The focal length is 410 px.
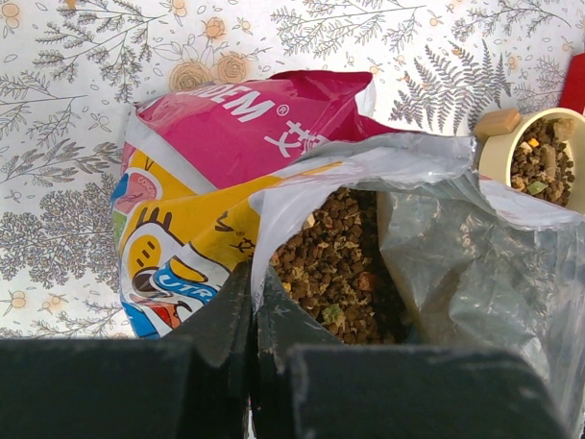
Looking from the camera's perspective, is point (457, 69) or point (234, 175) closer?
point (234, 175)

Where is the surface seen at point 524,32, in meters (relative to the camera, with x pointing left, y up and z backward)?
(-0.260, 0.211, -0.483)

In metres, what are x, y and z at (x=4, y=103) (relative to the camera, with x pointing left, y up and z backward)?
(0.242, 0.098, -0.326)

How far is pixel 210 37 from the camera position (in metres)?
0.376

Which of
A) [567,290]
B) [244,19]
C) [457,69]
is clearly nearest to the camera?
[567,290]

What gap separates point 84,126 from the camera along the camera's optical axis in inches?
13.64

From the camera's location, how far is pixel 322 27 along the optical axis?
0.409 metres

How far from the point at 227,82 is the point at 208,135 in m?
0.208

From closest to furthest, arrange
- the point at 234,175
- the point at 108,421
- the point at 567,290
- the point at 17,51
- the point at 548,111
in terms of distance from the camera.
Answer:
1. the point at 108,421
2. the point at 234,175
3. the point at 567,290
4. the point at 17,51
5. the point at 548,111

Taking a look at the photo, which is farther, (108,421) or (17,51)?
(17,51)

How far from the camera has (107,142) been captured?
1.159 feet

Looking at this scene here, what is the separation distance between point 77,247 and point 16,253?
0.049 meters

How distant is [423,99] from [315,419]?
46.2 cm

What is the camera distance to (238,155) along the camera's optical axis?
18.5 cm

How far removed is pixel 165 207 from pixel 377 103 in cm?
31.2

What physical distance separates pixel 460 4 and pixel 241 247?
44.0cm

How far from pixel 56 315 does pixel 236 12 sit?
0.322 meters

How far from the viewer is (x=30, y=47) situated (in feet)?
1.081

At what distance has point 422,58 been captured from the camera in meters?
0.445

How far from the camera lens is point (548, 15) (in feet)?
1.614

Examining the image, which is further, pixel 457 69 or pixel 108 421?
pixel 457 69

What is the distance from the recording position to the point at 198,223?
15.8 centimetres

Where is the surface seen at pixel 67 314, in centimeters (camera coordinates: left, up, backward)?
(20.1, -8.5, -35.2)
